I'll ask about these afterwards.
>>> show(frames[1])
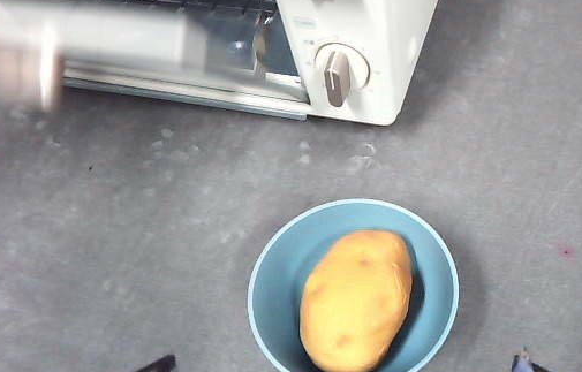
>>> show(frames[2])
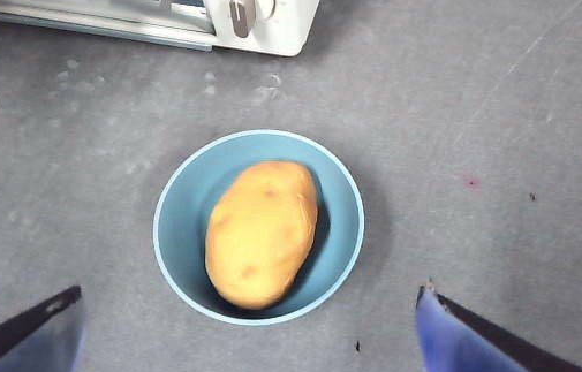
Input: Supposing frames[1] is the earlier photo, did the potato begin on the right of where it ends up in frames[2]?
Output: yes
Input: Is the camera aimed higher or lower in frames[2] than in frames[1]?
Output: lower
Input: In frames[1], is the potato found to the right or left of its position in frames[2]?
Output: right
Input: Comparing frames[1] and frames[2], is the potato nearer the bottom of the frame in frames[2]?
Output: no
